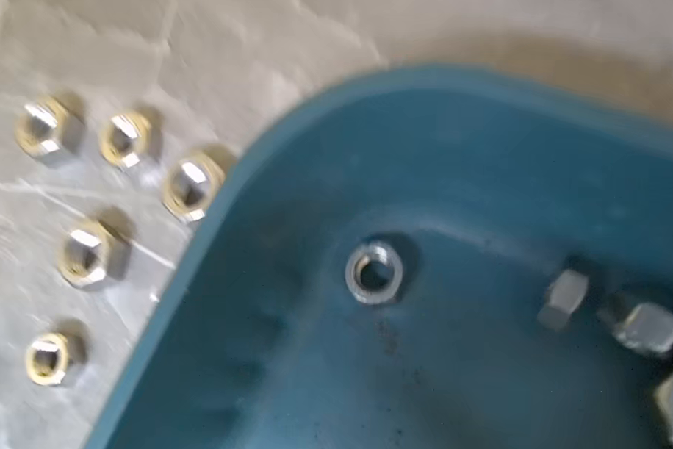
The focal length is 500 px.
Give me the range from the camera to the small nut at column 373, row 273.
The camera is separated from the small nut at column 373, row 273 by 16.6 cm.
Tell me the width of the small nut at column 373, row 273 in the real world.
The real-world width of the small nut at column 373, row 273 is close to 1.8 cm.
